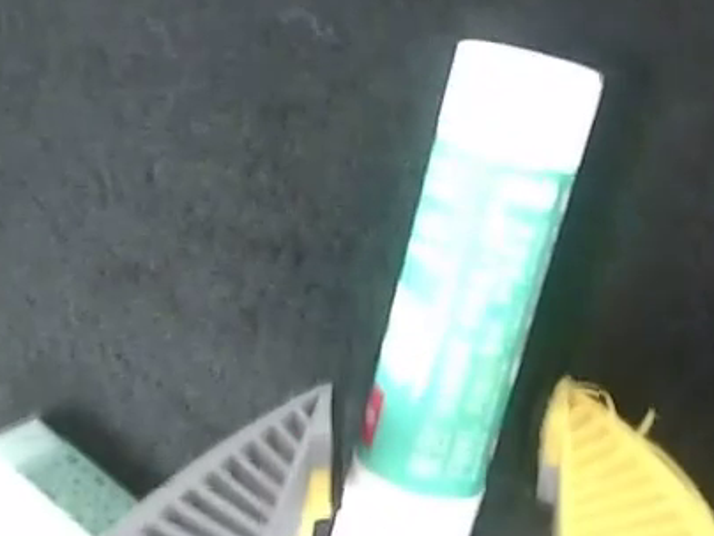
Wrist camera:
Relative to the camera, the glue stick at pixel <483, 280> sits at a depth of 4.8 in.
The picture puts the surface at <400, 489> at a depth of 5.2 in.
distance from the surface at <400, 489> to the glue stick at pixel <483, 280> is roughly 1.5 in
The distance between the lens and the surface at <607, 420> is 4.4 in.
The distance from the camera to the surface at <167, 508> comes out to 4.0 in.
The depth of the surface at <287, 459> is 4.6 in.
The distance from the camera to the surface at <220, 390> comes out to 6.3 in.
